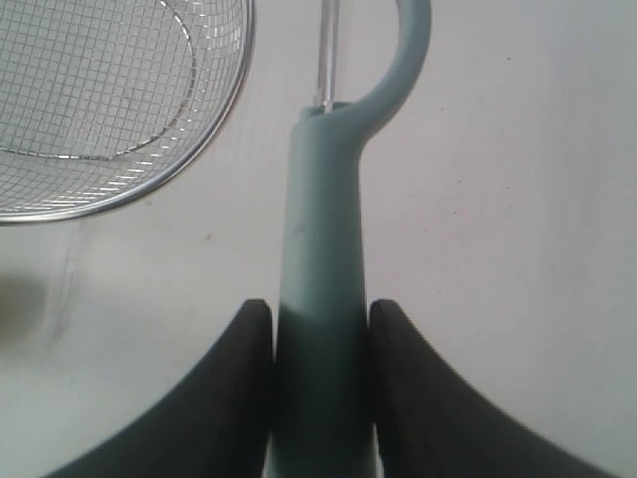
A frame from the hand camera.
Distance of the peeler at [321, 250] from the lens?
Close to 0.120 m.
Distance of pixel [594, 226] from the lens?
Close to 0.294 m.
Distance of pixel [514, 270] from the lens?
Close to 0.294 m.
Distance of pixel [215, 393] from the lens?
Close to 0.081 m.
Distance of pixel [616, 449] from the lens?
Close to 0.280 m.
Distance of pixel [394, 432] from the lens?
Close to 0.087 m.
